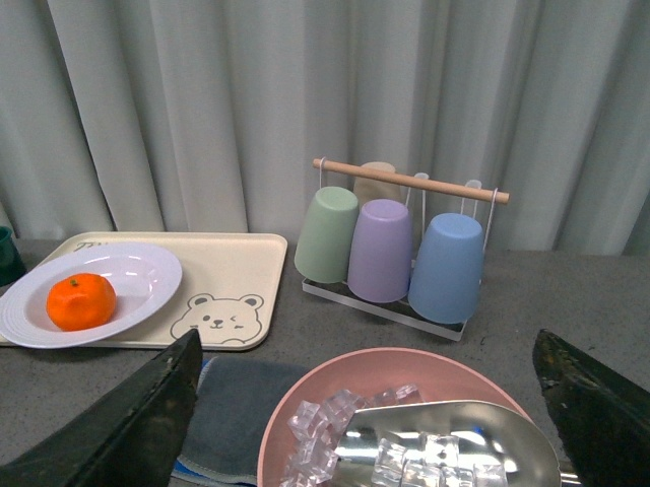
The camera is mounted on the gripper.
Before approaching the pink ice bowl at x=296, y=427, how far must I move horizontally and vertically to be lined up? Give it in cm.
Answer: Left 3.1 cm, down 20.5 cm
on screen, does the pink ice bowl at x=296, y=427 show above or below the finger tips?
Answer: Below
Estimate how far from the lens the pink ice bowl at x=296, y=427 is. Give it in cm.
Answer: 31.0 cm
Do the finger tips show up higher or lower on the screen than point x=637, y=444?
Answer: Higher
